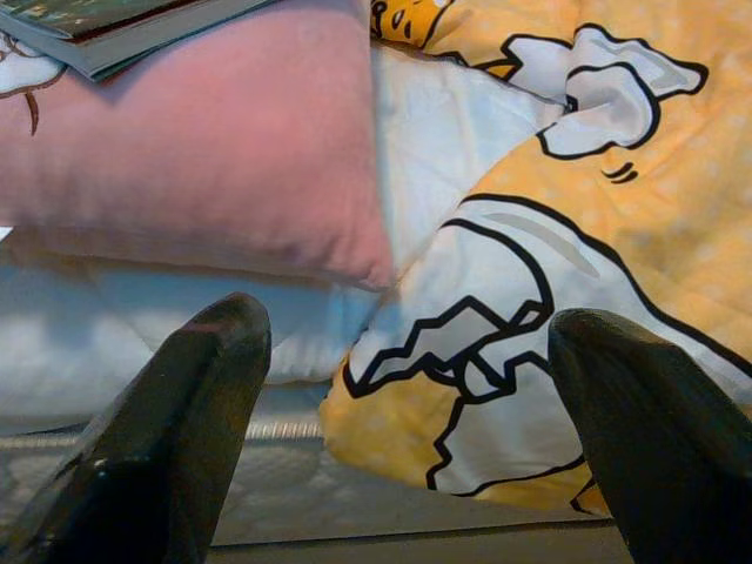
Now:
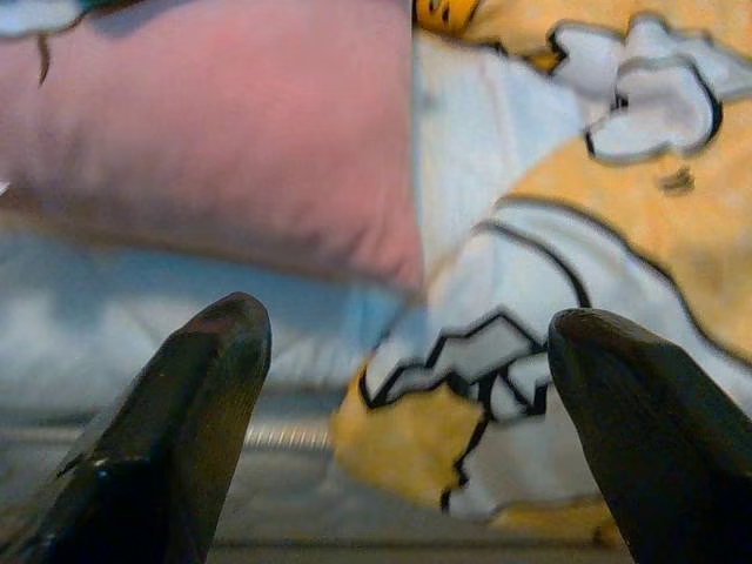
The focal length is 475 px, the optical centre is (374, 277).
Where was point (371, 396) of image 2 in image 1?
[356, 385]
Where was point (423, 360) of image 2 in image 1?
[401, 348]
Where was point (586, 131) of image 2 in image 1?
[541, 132]
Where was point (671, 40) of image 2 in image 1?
[612, 48]
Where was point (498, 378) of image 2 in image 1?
[470, 362]
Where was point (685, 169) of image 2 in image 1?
[629, 162]
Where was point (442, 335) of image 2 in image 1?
[417, 325]
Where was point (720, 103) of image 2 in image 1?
[658, 103]
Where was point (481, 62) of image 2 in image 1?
[443, 74]
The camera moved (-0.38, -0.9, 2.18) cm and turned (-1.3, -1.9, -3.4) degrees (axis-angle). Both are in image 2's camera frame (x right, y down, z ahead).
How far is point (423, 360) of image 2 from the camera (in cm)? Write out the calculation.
Same point in image 1: (401, 348)
Lens distortion: small
Without the rotation = (401, 348) rotated by (1.3, 1.9, 3.4) degrees = (413, 339)
Shift in y = 339 - 360 = -21 px
Pixels from centre = 339 - 277 = 62 px
Depth = (focal length * move down - pixels from centre * move ahead) / shift = (475 * (-0.9) - 62 * 2.18) / (-21) = (-427.5 - 135.16) / (-21) = -562.66 / (-21) = 26.8 cm
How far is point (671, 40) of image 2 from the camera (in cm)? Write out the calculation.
Same point in image 1: (612, 48)
Lens distortion: small
Without the rotation = (612, 48) rotated by (1.3, 1.9, 3.4) degrees = (649, 46)
Shift in x = 649 - 671 = -22 px
Pixels from centre = 649 - 374 = 275 px
Depth = (focal length * move right - pixels from centre * move ahead) / shift = (475 * (-0.38) - 275 * 2.18) / (-22) = (-180.5 - 599.5) / (-22) = -780 / (-22) = 35.5 cm
